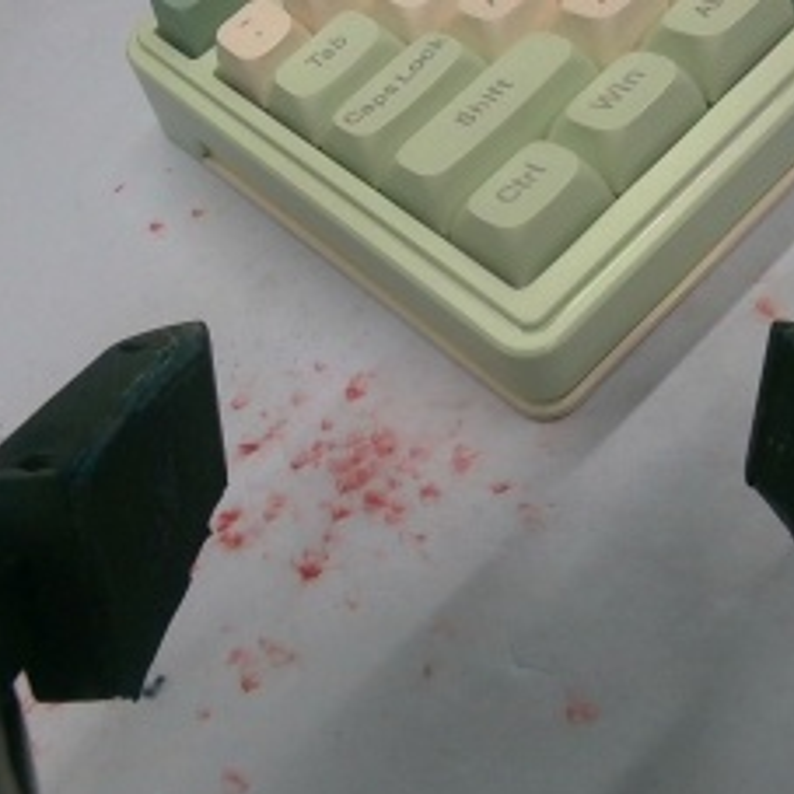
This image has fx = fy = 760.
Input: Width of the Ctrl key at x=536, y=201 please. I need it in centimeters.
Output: 2.2 cm
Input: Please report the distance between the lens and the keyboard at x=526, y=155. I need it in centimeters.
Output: 12.5 cm
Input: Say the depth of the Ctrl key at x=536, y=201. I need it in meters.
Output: 0.119 m
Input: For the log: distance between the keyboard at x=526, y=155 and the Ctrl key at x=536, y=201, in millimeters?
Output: 11 mm
